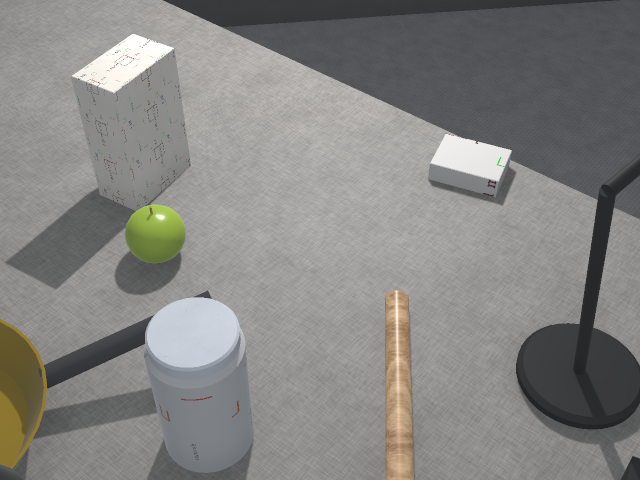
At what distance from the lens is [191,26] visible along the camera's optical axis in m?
1.290

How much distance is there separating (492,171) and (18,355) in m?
0.571

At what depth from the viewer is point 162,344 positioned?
2.147 ft

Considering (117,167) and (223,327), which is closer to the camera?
(223,327)

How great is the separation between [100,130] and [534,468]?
1.881 feet

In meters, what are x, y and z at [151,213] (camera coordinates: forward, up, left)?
(0.896, 0.029, 0.181)

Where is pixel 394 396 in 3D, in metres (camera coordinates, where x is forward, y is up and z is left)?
(0.774, -0.146, -0.069)

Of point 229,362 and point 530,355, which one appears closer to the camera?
point 229,362

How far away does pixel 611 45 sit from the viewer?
3.007 metres

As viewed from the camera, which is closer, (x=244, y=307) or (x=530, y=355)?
(x=530, y=355)

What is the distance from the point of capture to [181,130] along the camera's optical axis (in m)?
1.003

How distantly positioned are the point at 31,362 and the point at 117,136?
0.874 feet

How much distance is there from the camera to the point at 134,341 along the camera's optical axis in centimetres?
78.2

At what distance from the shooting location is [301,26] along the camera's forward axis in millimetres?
3100

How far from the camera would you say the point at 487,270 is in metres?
0.922

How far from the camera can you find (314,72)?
120.0 centimetres

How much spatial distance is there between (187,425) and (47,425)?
0.175 m
